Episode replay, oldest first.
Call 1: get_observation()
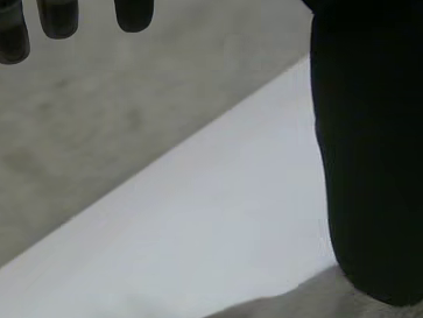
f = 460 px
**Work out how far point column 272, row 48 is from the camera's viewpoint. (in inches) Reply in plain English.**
Looks like 34.0 inches.

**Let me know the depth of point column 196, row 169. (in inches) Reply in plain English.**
I'd estimate 22.5 inches.

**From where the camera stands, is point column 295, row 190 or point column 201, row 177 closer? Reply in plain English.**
The nearer one is point column 295, row 190.

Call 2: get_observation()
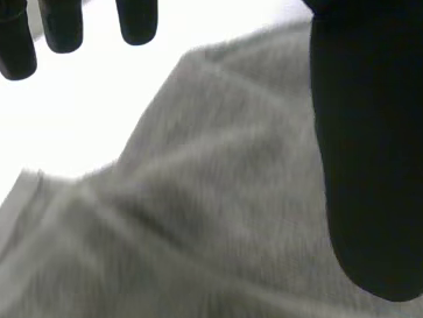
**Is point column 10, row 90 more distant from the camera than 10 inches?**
Yes

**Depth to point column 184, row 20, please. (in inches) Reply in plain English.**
21.2 inches from the camera.

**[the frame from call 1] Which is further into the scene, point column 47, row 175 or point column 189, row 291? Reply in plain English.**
Point column 47, row 175, I'd say.

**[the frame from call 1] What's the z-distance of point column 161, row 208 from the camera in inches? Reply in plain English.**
It's about 19.8 inches away.

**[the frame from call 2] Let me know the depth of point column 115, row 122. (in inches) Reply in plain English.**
Approximately 16.6 inches.

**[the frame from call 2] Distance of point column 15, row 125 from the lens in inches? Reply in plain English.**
Point column 15, row 125 sits about 20.0 inches away.

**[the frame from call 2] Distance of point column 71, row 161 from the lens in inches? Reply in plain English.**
The depth is 15.7 inches.

